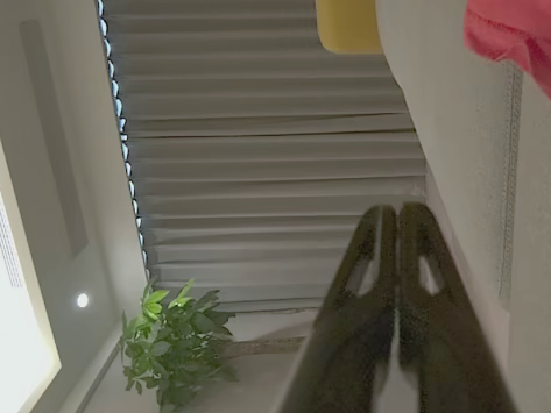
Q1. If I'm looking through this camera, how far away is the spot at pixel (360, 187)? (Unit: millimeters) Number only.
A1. 3915

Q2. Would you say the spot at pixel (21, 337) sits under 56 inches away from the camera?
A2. no

